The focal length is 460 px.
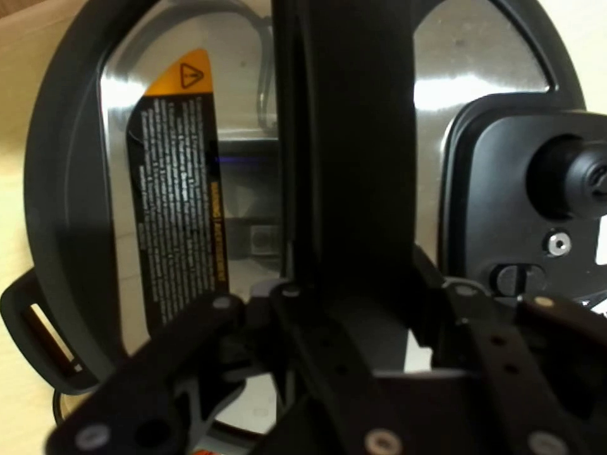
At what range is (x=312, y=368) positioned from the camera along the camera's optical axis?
0.09m

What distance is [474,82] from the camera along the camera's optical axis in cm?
19.2

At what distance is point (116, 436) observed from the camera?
77 mm

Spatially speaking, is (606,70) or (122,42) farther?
(606,70)

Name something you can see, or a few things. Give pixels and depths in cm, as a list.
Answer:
- lid [66,190]: 17.1 cm
- broad black handle [357,158]: 13.3 cm

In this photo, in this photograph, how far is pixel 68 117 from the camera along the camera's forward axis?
167 millimetres

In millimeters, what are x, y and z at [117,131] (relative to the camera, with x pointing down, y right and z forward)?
(-35, -69, 167)

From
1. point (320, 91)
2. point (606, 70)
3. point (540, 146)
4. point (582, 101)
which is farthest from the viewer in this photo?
point (606, 70)

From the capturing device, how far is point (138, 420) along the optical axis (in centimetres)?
8.1

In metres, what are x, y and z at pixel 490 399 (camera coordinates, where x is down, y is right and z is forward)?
(0.031, 0.033, 0.085)

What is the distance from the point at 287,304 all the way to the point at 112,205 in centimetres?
9.1

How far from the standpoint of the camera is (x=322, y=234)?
0.13 m

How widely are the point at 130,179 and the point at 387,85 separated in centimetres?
9.9

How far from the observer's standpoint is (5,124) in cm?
42.6

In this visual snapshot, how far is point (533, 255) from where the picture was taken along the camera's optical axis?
19.6cm

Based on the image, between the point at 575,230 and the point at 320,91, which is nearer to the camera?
the point at 320,91

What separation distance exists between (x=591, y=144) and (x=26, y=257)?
1.582 feet

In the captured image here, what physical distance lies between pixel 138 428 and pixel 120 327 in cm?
11.6
